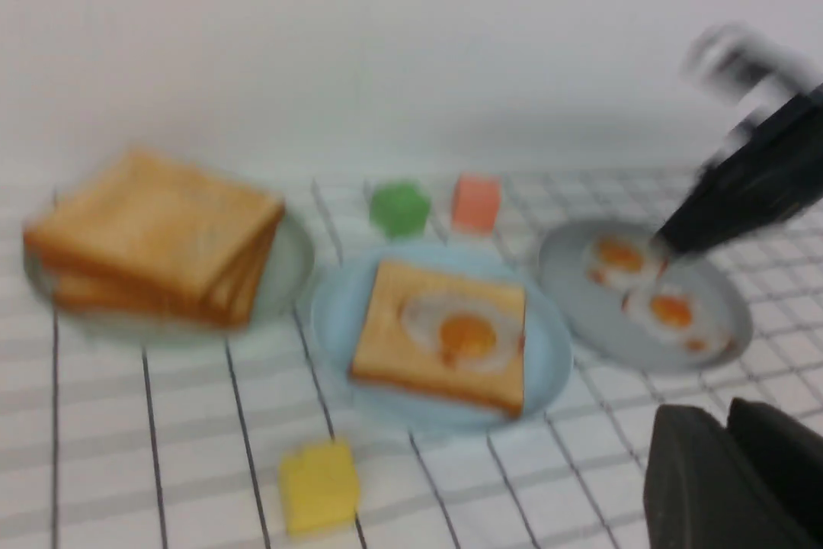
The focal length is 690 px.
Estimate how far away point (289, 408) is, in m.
0.430
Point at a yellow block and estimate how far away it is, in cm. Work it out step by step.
Pixel: (318, 477)
Edge pixels: (280, 495), (357, 477)
Size in pixels = sqrt((357 - 280)**2 + (495 - 477)**2) = 79 px
Real size ~ 4.1 cm
Distance from the camera = focal length * real size / size in pixels = 690 * 4.1 / 79 = 35.8 cm
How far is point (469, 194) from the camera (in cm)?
60.5
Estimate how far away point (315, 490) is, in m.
0.369
